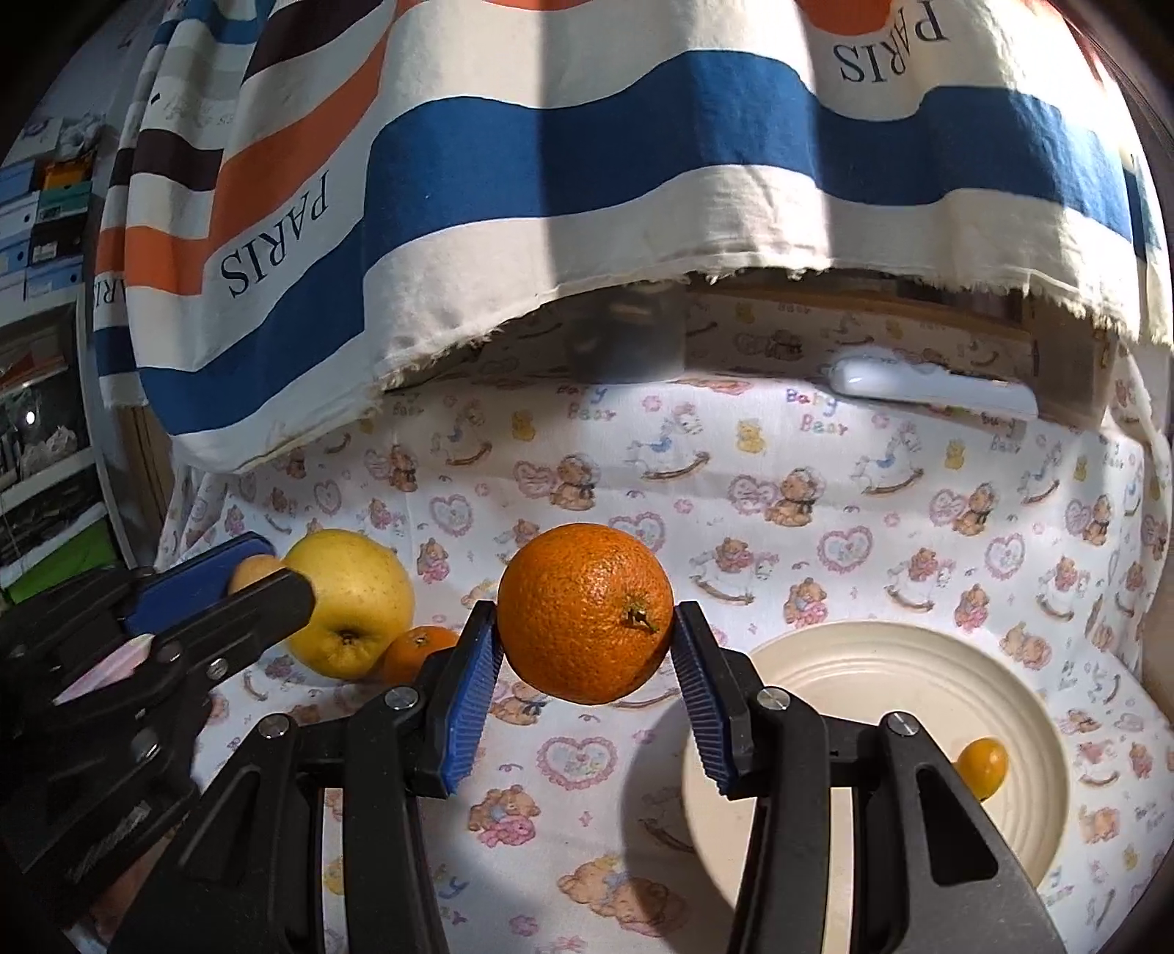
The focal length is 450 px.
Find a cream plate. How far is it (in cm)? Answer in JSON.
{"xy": [853, 671], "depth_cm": 20.0}
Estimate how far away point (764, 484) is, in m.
0.240
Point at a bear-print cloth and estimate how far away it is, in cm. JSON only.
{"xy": [789, 505], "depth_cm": 24.1}
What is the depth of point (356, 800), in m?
0.050
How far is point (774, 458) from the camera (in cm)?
23.3
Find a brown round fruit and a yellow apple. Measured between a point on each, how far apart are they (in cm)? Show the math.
Brown round fruit: at (585, 597), depth ≈ 10.3 cm
Yellow apple: at (365, 601), depth ≈ 20.3 cm
Offset in the image plane ≈ 11.5 cm
Depth offset = 20.3 - 10.3 = 10.0 cm
Straight-line distance = √(offset in the image plane² + depth offset²) = √(11.5² + 10.0²) = 15.2 cm
